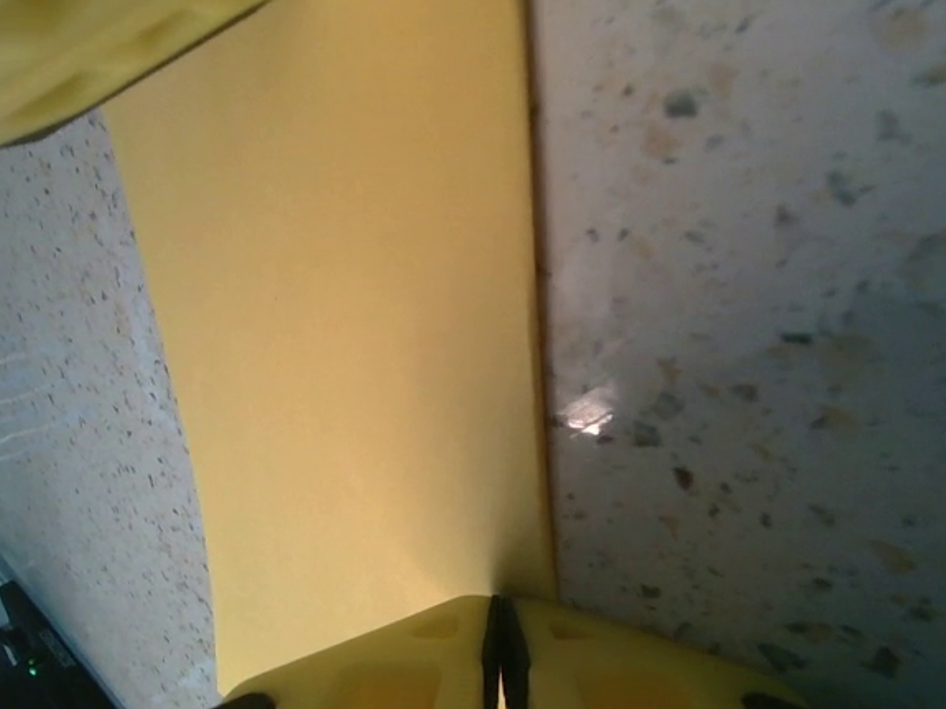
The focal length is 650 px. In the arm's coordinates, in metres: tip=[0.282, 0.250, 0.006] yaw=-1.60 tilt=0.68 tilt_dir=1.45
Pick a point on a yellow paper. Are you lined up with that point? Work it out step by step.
Yellow paper: at (326, 166)
Where the gripper would land if lowered vertically: (509, 624)
Offset right in the image ≈ -0.030 m
Offset up in the image ≈ 0.062 m
Image right, in the arm's axes = (cos(yaw), sin(yaw)) = (cos(-1.60), sin(-1.60)) = (-0.029, -1.000)
Image up, in the arm's axes = (-sin(yaw), cos(yaw)) = (1.000, -0.029)
Move = offset right · image right + offset up · image up = -0.030 · (-0.029, -1.000) + 0.062 · (1.000, -0.029) = (0.063, 0.028) m
Target = tip + move = (0.282, 0.250) + (0.063, 0.028) = (0.345, 0.278) m
Distance to move = √(0.063² + 0.028²) = 0.069 m
Lined up (within 0.02 m)? 0.069 ≥ 0.02, so no
